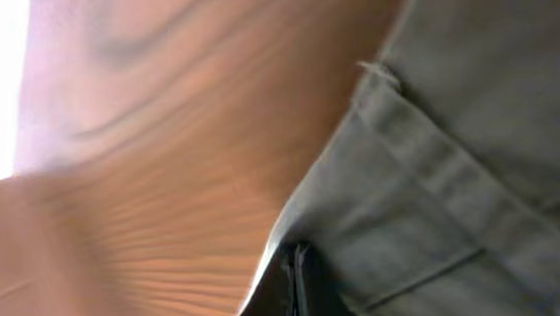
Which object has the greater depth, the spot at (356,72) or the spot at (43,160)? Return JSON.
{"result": "spot at (43,160)"}

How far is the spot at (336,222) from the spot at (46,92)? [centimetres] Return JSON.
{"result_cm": 27.1}

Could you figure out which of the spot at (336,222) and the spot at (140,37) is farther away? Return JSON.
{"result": "spot at (140,37)"}

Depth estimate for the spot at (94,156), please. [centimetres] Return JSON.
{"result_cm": 21.3}

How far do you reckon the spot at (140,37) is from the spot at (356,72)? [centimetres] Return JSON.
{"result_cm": 9.8}

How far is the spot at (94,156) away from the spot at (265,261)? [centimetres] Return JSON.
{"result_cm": 15.7}

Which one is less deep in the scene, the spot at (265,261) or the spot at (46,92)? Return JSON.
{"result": "spot at (265,261)"}

